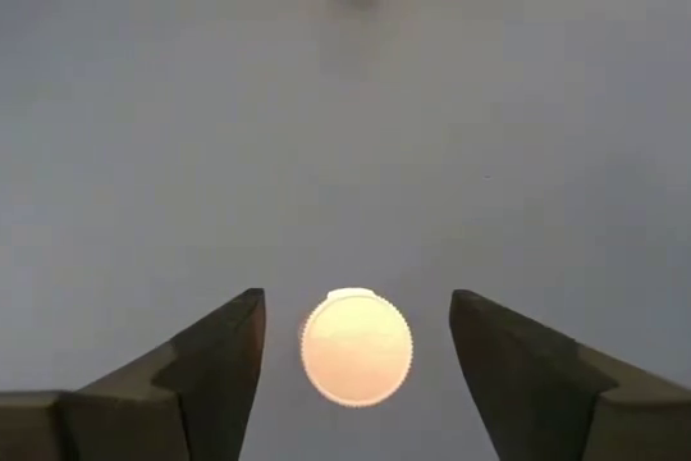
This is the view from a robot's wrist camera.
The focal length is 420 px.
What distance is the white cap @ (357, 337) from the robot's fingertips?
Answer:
About 1.4 cm.
